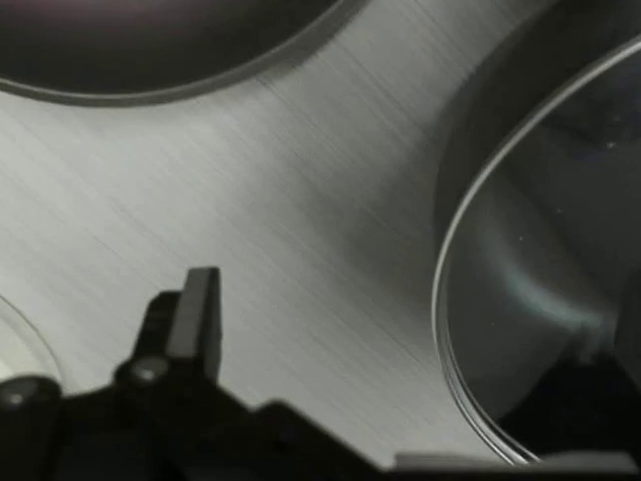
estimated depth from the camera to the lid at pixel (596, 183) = 378 millimetres
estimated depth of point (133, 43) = 354 millimetres
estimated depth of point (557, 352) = 446 millimetres
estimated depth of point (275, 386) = 494 millimetres
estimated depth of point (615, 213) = 388 millimetres
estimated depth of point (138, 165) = 414 millimetres
